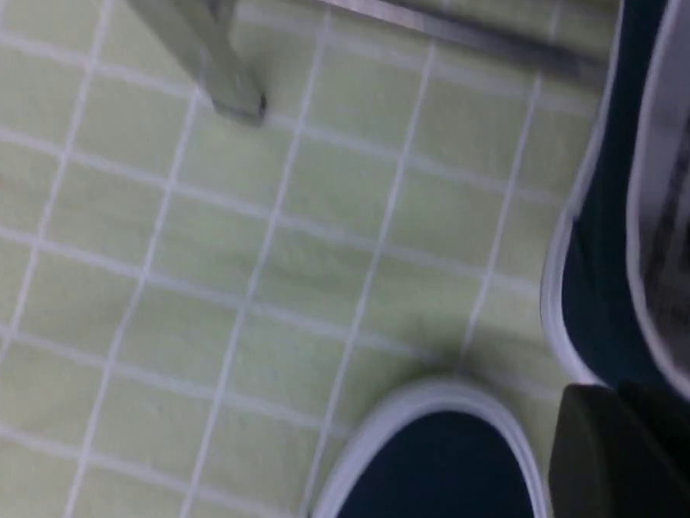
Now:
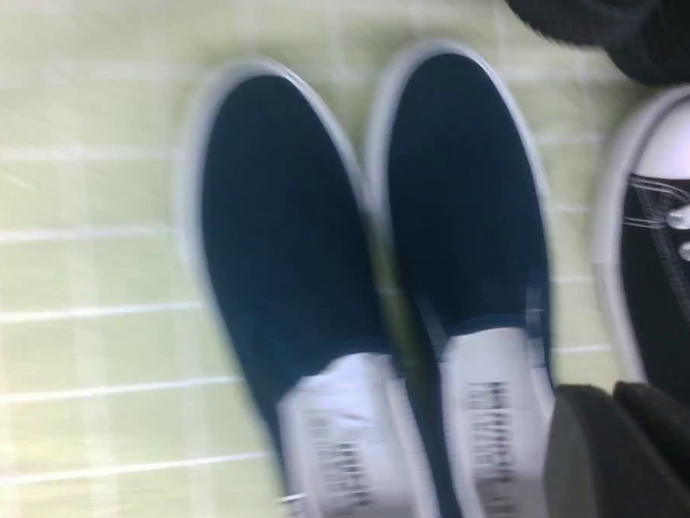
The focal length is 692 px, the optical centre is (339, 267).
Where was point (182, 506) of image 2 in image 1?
out of view
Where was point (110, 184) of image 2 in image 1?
[245, 433]
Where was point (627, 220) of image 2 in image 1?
out of view
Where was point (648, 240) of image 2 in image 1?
out of view
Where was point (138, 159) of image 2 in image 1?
[286, 414]
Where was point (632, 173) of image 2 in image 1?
out of view
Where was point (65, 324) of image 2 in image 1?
out of view
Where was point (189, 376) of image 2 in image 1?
out of view
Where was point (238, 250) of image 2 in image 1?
out of view
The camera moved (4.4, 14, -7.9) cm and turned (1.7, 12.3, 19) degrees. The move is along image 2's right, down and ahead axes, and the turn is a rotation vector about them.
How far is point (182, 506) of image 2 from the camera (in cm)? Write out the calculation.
In image 1: out of view, so can't triangulate
Estimated depth ≈ 35.4 cm
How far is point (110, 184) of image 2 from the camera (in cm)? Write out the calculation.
In image 1: (245, 433)
Lens distortion: small
With the camera's turn undone = (245, 433) rotated by (-1.7, -12.3, -19) degrees = (156, 511)
Shift in y = 511 - 184 = 327 px
Pixels from centre = 511 - 267 = 244 px
Depth = (focal length × move down - pixels from centre × move ahead) / shift = (692 × 14 - 244 × (-7.9)) / 327 = (9688 - (-1927.6)) / 327 = 11615.6 / 327 = 35.5 cm
